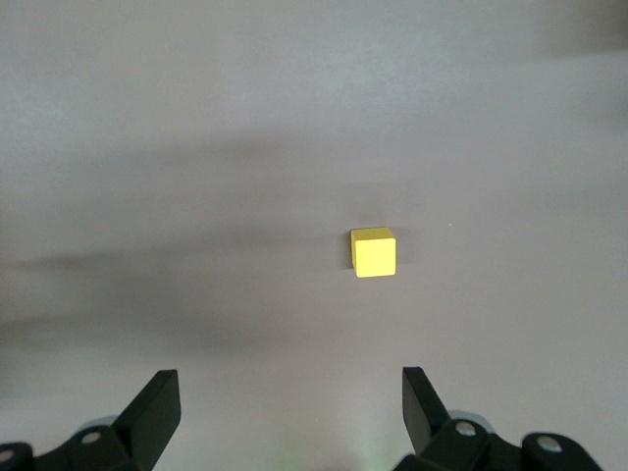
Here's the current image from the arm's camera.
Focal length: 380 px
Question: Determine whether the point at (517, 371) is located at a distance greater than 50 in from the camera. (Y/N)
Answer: N

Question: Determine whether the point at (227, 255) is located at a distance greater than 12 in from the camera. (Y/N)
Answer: Y

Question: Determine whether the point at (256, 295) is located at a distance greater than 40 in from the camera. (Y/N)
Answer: N

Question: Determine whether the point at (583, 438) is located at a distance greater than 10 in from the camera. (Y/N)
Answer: Y

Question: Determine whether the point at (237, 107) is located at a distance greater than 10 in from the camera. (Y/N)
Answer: Y

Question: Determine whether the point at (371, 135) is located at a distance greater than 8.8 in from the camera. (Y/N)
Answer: Y

